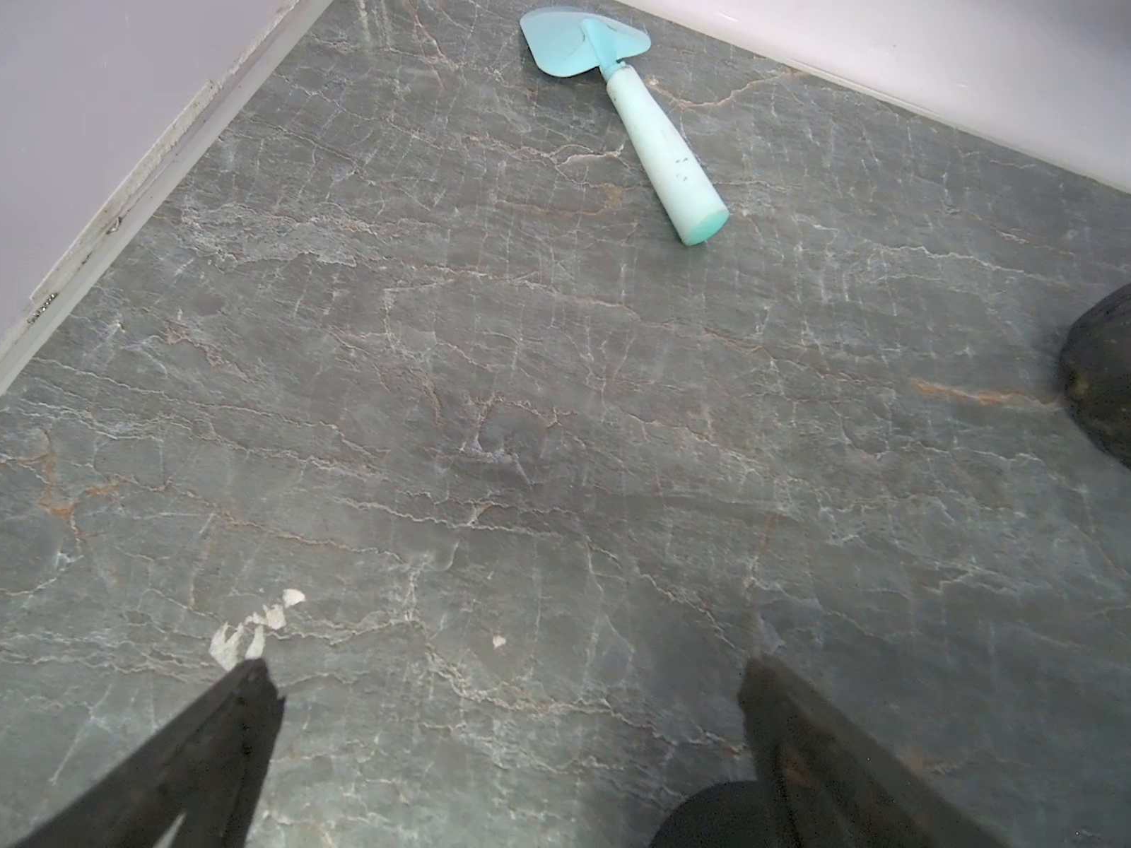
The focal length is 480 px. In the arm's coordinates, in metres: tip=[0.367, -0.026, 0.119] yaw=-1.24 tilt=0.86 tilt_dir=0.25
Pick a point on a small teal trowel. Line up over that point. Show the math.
Small teal trowel: pixel (575, 39)
Spot straight below the gripper: (474, 655)
Error right in the image ≈ 0.054 m
Error up in the image ≈ 0.314 m
Image right, in the arm's axes = (cos(yaw), sin(yaw)) = (cos(-1.24), sin(-1.24)) = (0.325, -0.946)
Image up, in the arm's axes = (-sin(yaw), cos(yaw)) = (0.946, 0.325)
Move = error right × image right + error up × image up = 0.054 × (0.325, -0.946) + 0.314 × (0.946, 0.325) = (0.315, 0.051) m
New position = tip + move = (0.367, -0.026) + (0.315, 0.051) = (0.682, 0.025) m
Length of the move = √(0.315² + 0.051²) = 0.319 m
Lined up before moving (within 0.02 m)? 0.319 ≥ 0.02, so no
